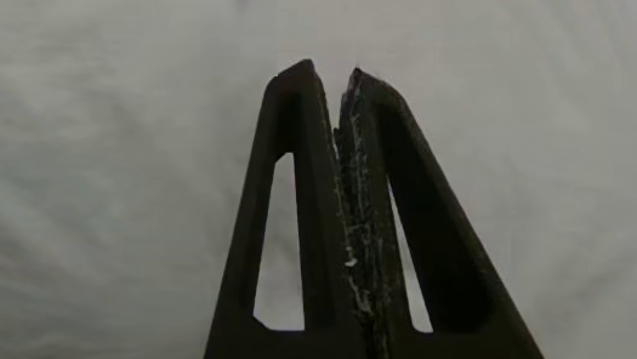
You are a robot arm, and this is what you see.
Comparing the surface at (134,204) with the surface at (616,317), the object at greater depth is the surface at (134,204).
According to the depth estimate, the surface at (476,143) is 397 mm from the camera.
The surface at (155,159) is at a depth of 456 mm.
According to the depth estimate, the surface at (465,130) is 397 mm from the camera.
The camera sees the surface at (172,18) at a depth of 447 mm.
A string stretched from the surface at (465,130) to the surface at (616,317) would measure 118 mm.
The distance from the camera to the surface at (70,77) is 452 mm.
